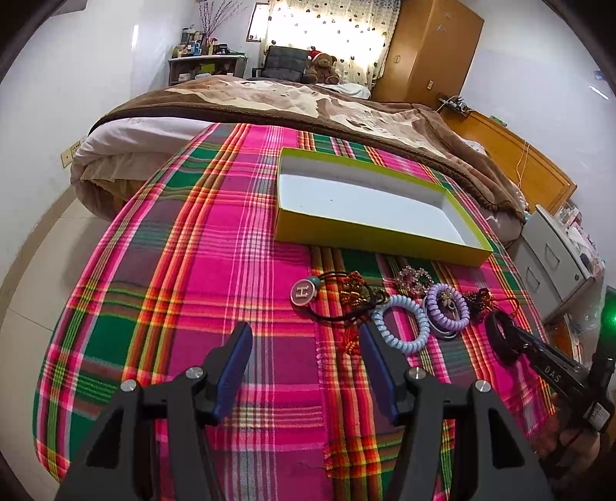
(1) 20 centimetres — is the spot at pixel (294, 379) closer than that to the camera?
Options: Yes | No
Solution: Yes
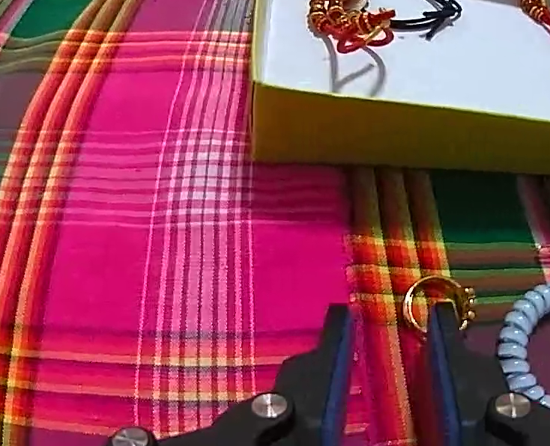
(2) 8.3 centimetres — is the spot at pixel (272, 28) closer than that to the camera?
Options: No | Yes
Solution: No
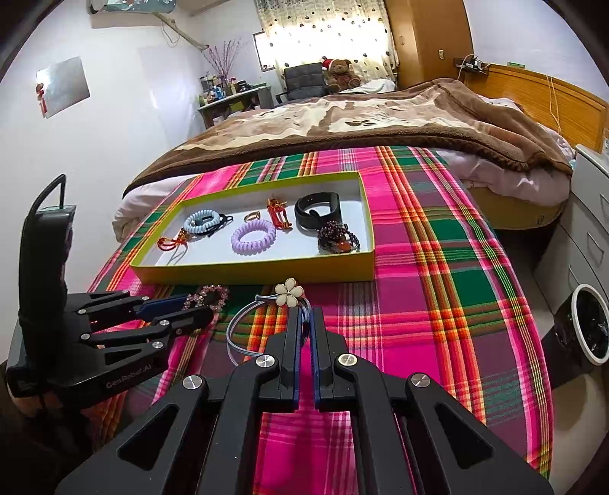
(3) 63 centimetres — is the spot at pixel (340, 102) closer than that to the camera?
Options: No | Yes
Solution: No
